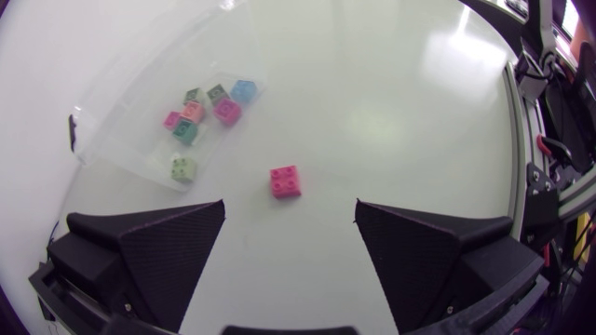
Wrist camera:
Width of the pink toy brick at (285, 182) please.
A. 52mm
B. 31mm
B. 31mm

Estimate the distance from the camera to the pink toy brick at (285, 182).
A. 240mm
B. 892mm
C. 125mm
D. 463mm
A. 240mm

